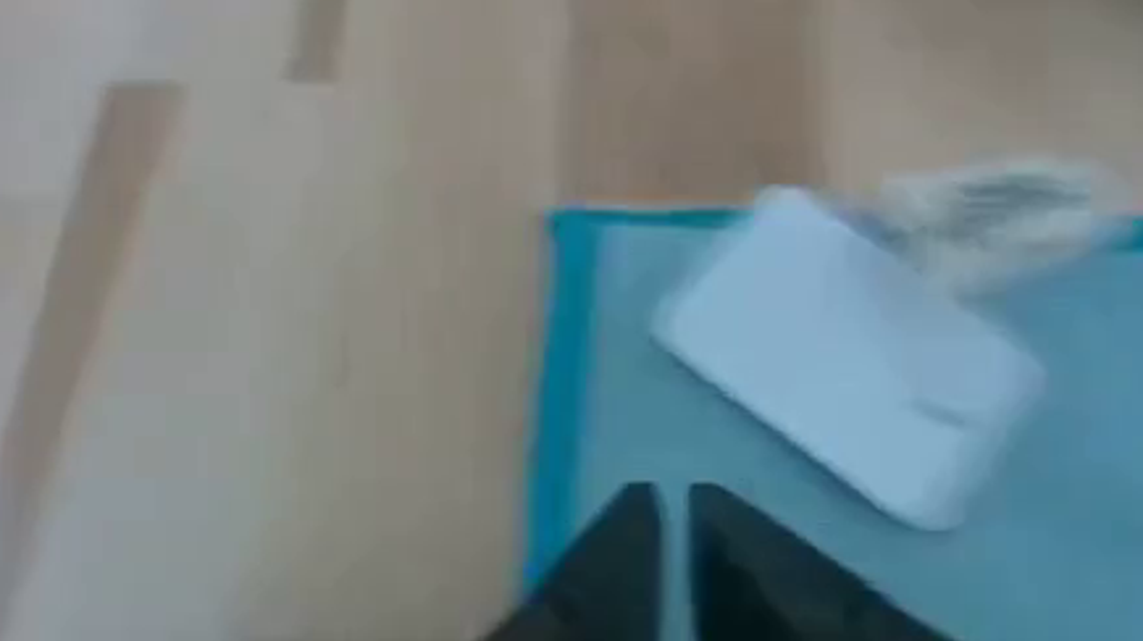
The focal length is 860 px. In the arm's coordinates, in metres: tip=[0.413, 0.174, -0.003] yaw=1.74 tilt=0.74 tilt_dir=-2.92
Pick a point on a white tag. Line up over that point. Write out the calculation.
White tag: at (850, 382)
Going straight down, the gripper lands at: (669, 533)
Gap right in the picture ~ 0.028 m
Gap up in the picture ~ 0.024 m
Picture right, in the arm's axes = (cos(yaw), sin(yaw)) = (cos(1.74), sin(1.74)) = (-0.168, 0.986)
Picture up, in the arm's axes = (-sin(yaw), cos(yaw)) = (-0.986, -0.168)
Move = gap right * picture right + gap up * picture up = 0.028 * (-0.168, 0.986) + 0.024 * (-0.986, -0.168) = (-0.028, 0.024) m
New position = tip + move = (0.413, 0.174) + (-0.028, 0.024) = (0.385, 0.198) m
Length of the move = sqrt((-0.028)**2 + 0.024**2) = 0.037 m
Lined up before the move (within 0.02 m)? 0.037 >= 0.02, so no
